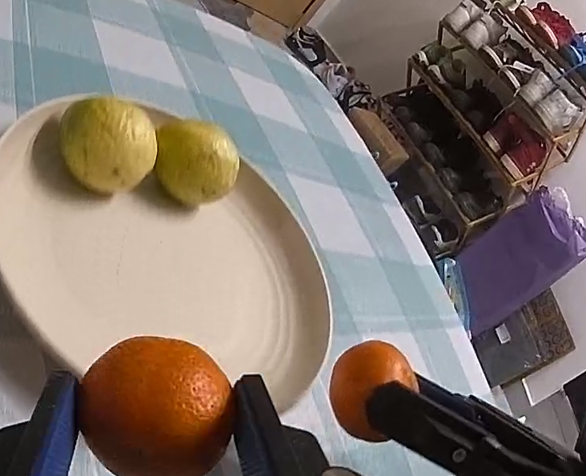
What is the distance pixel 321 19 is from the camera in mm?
2657

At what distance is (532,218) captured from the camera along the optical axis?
4.856ft

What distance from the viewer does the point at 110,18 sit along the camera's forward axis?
1.282 ft

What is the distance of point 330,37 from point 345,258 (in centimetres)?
251.2

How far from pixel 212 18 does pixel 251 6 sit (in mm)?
2163

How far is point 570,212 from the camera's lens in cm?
149.2

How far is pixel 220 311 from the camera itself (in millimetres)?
257

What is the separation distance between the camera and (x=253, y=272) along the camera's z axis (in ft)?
0.96

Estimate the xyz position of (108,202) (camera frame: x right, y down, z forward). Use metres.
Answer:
(-0.096, -0.019, 0.245)

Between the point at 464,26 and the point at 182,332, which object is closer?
the point at 182,332

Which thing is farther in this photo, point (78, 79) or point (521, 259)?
point (521, 259)

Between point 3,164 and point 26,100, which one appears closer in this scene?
point 3,164

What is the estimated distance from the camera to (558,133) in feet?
4.86

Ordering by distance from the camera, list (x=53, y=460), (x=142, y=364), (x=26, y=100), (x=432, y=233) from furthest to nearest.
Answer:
(x=432, y=233), (x=26, y=100), (x=142, y=364), (x=53, y=460)

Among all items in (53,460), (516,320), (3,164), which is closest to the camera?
(53,460)

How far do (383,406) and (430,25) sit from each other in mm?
2402

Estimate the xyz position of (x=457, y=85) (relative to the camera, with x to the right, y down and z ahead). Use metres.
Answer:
(0.673, -0.585, 1.802)

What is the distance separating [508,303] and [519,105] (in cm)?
66.7

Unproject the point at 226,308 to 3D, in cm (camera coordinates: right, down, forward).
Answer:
(-3.5, 3.8, 26.2)

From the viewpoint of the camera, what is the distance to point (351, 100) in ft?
6.94

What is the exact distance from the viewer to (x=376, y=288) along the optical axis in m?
0.40

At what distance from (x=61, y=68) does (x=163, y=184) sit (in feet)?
0.41

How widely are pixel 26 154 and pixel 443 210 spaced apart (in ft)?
5.79
